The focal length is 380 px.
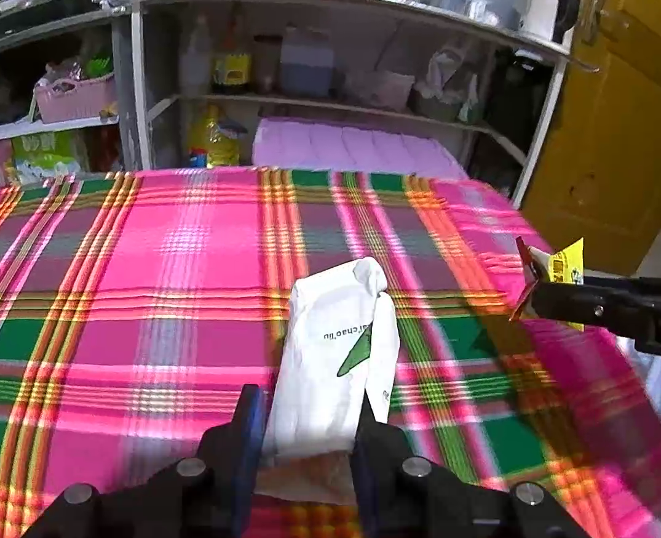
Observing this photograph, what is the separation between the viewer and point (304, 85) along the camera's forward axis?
102.9 centimetres

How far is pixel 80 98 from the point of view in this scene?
0.683m

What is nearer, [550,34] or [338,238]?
[338,238]

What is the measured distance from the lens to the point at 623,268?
130.5cm

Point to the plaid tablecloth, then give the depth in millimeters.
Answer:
(63, 297), 204 millimeters

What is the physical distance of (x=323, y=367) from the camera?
4.56 inches

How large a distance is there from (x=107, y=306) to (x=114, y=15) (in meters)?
0.746

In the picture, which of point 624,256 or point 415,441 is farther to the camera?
point 624,256

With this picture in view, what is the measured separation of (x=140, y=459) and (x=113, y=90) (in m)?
0.861

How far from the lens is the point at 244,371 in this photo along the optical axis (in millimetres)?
187

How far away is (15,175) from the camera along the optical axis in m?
0.825

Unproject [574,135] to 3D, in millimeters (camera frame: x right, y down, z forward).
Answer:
(772, -432, 958)

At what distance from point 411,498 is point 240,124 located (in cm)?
122.2

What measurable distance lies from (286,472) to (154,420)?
8.7 centimetres

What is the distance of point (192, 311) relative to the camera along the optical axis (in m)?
0.214

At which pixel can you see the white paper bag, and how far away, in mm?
[337,357], 118 mm

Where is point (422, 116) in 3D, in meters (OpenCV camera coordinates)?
(0.287, -0.473, 1.085)

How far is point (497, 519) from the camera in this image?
63 mm

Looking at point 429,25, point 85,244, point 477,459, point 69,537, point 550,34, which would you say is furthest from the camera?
point 429,25
